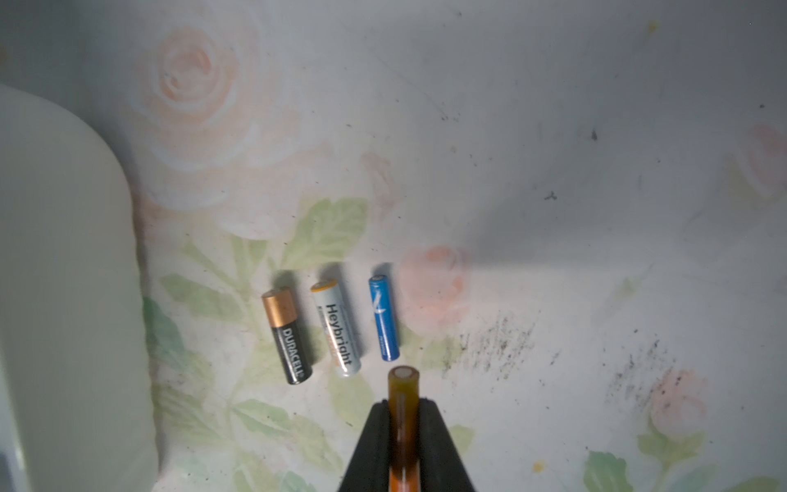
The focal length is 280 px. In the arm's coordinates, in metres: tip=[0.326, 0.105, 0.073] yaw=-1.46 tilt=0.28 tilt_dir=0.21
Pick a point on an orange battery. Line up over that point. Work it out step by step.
Orange battery: at (403, 383)
Going straight down, the gripper lands at: (396, 409)
Offset right in the image ~ 0.003 m
Offset up in the image ~ 0.014 m
Image right, in the arm's axes = (cos(yaw), sin(yaw)) = (cos(-1.46), sin(-1.46)) = (0.111, -0.994)
Image up, in the arm's axes = (-sin(yaw), cos(yaw)) = (0.994, 0.111)
Move = offset right * image right + offset up * image up = 0.003 * (0.111, -0.994) + 0.014 * (0.994, 0.111) = (0.014, -0.001) m
New position = tip + move = (0.326, 0.105) + (0.014, -0.001) = (0.340, 0.104) m
Length of the move = sqrt(0.014**2 + (-0.001)**2) = 0.014 m
Lined up to begin with (within 0.02 m)? 0.014 < 0.02, so yes
